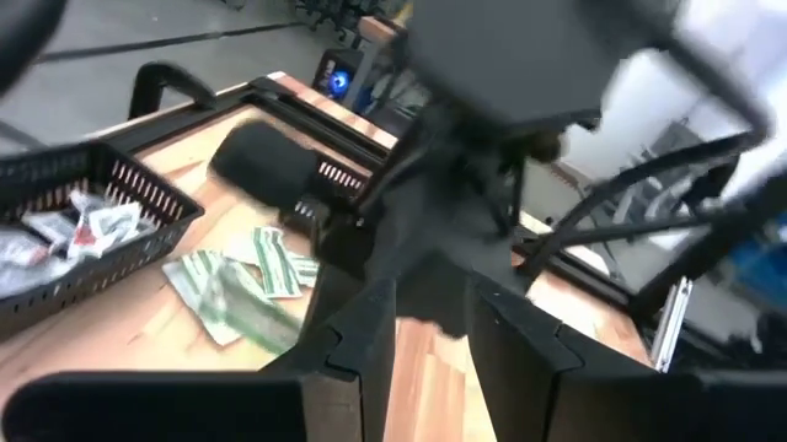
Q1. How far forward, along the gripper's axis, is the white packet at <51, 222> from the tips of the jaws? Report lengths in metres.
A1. About 0.184 metres, forward only.

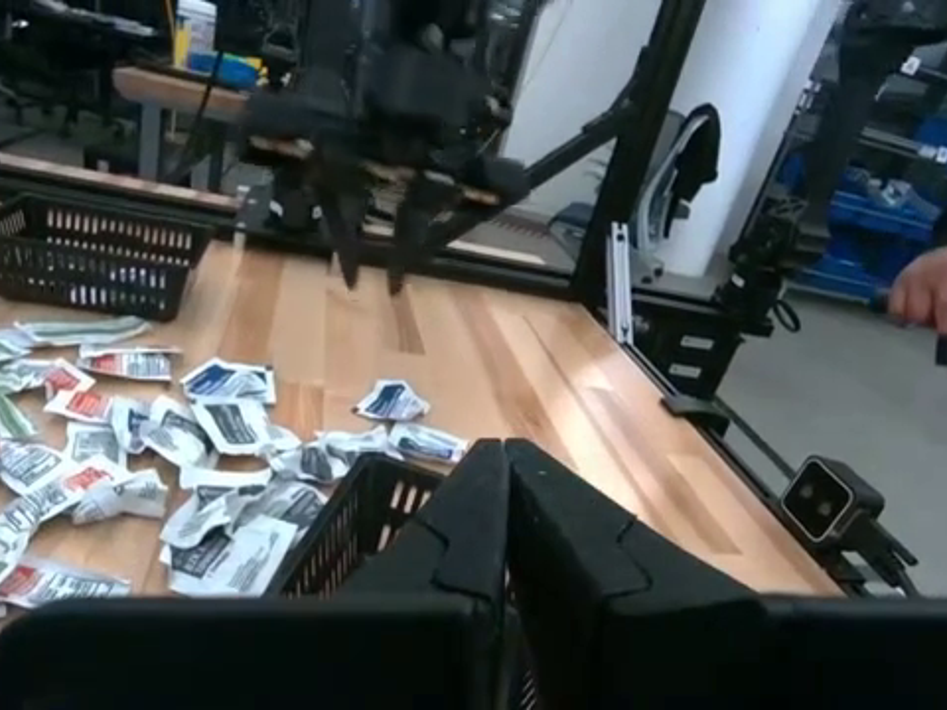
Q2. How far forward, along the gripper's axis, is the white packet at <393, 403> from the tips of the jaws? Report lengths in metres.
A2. About 0.319 metres, forward only.

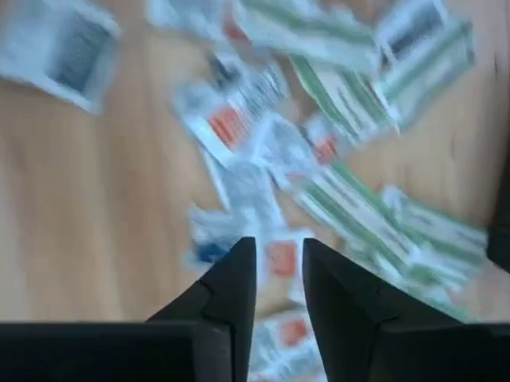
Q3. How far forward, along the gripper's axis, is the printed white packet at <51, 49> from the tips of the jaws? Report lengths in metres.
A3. About 0.083 metres, forward only.

